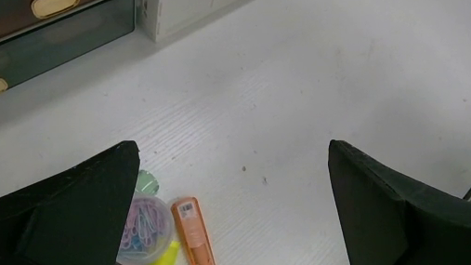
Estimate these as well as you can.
What advance is still needed to bring the fingertips level with the drawer box at (2, 5)? -> About 0.153 meters.
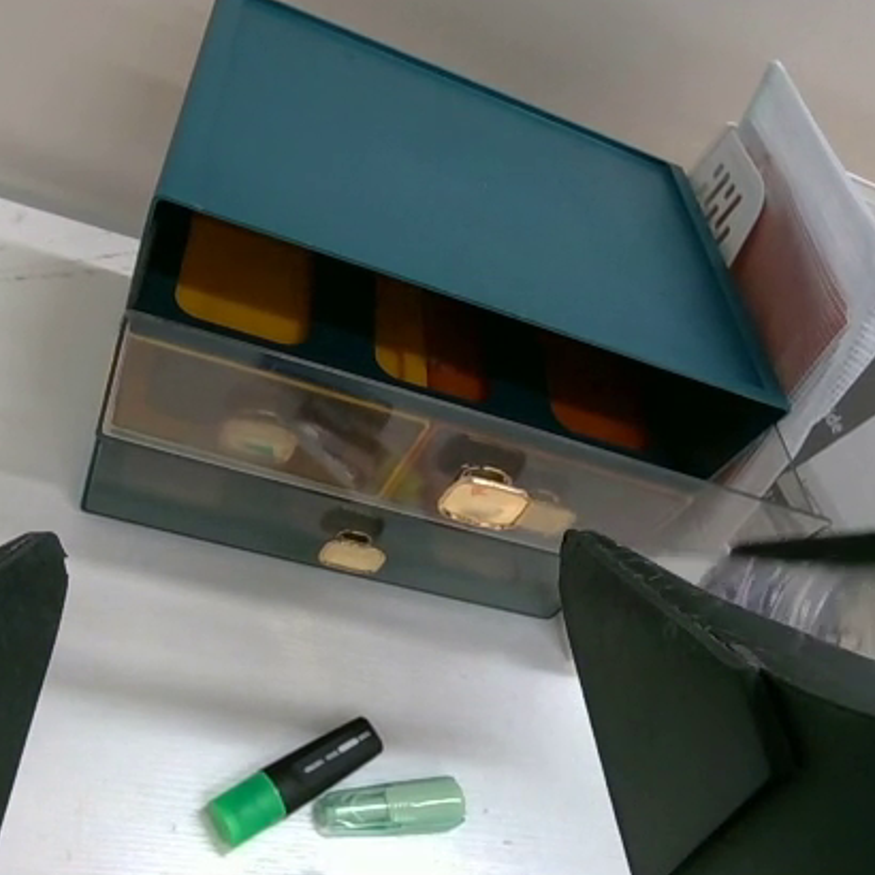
What advance is still needed to bring the fingertips level with the teal drawer box at (562, 319)? -> About 0.215 meters.
